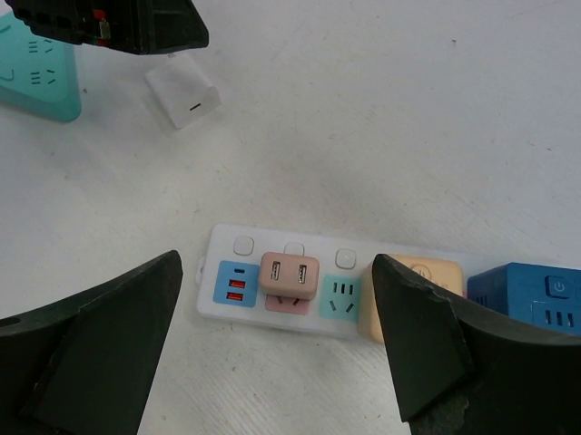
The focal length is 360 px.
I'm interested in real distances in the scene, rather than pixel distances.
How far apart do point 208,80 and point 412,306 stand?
1.038 ft

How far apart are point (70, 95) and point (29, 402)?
383 mm

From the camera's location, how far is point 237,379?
28.9 centimetres

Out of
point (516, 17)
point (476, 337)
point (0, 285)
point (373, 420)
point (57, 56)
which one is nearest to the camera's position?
point (476, 337)

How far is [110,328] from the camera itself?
9.3 centimetres

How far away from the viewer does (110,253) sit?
12.97 inches

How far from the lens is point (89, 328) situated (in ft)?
0.275

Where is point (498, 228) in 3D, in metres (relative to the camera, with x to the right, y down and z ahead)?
(0.187, 0.005, 0.318)

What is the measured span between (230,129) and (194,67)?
0.068 m

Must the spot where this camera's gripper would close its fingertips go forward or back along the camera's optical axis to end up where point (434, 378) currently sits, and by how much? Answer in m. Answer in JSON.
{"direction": "back", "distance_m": 0.061}

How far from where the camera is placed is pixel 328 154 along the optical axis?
1.148 feet

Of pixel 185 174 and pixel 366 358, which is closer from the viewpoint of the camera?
pixel 366 358

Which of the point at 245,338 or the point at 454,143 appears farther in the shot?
the point at 454,143

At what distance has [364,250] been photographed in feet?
0.942

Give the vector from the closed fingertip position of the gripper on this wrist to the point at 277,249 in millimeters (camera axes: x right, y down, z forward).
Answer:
(-5, 5, 141)

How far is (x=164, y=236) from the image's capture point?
0.332m

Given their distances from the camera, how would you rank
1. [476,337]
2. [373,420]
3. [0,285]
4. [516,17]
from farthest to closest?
[516,17], [0,285], [373,420], [476,337]

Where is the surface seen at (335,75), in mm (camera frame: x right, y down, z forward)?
(48, -158, 380)

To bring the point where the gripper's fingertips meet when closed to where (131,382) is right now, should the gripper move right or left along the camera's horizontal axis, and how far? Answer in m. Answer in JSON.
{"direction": "left", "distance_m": 0.042}

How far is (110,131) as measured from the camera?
1.221 ft

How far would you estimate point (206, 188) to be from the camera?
1.134 ft

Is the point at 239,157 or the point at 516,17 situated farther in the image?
the point at 516,17

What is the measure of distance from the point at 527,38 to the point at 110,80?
46.2 centimetres

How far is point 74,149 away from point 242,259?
0.751ft

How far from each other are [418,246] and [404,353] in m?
0.221

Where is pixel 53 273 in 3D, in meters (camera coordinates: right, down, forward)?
(-0.220, 0.047, 0.326)

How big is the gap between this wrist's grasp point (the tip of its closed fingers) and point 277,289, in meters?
0.098
